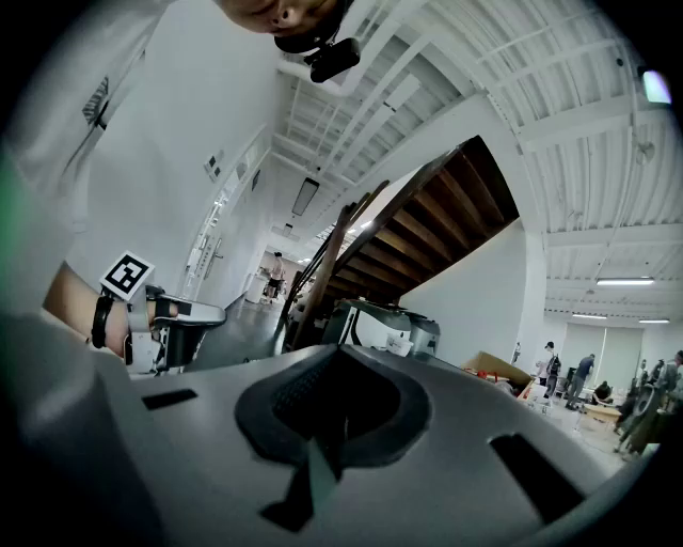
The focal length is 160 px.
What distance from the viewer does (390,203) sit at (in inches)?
60.10

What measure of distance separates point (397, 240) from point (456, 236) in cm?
69.7

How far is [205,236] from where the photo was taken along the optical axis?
971 mm

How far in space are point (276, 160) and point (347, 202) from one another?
1186mm

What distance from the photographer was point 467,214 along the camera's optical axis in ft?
4.579

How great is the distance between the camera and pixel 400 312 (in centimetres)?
127.1

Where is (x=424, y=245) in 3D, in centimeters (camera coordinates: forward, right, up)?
(187.5, 102.4, 30.9)

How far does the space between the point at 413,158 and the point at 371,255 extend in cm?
112.5

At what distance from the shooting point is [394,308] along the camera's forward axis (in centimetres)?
130.8

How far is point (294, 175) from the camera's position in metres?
2.325

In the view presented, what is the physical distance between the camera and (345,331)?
1.310 metres

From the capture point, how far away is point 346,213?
2.354 meters

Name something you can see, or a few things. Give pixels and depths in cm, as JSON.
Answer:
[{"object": "wooden staircase", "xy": [427, 225], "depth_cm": 167.4}]

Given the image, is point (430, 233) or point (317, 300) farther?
point (317, 300)

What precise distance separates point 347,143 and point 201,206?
1.504 meters

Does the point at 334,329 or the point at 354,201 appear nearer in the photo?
the point at 334,329

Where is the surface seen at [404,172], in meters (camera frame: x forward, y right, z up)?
(1.381, 0.615, 0.954)

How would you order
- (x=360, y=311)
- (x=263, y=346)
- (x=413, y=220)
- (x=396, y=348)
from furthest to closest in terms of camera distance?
(x=263, y=346) → (x=413, y=220) → (x=360, y=311) → (x=396, y=348)
